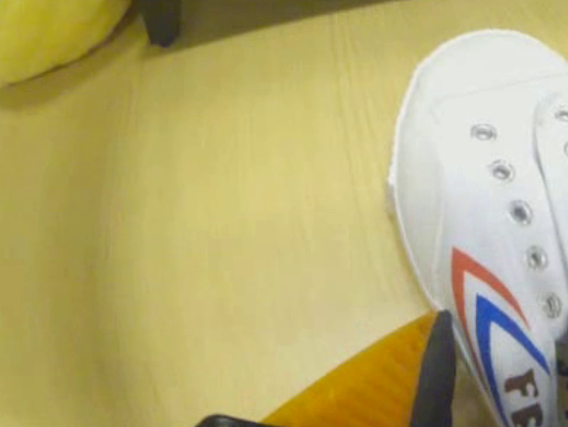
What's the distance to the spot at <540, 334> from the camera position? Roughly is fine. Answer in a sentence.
The distance from the camera to the spot at <540, 334> is 5 in.
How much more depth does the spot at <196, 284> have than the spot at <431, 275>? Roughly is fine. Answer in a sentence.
Along the optical axis, the spot at <196, 284> is offset behind the spot at <431, 275> by 2 in.
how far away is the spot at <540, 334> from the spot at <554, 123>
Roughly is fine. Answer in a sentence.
Between the spot at <554, 123> and the spot at <540, 334>, the distance is 3 in.
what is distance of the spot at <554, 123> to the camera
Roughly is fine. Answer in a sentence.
The camera sees the spot at <554, 123> at a depth of 5 in.
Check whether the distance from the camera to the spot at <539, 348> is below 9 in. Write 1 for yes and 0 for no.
1
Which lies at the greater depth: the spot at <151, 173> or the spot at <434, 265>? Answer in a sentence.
As for the spot at <151, 173> and the spot at <434, 265>, the farther away is the spot at <151, 173>.
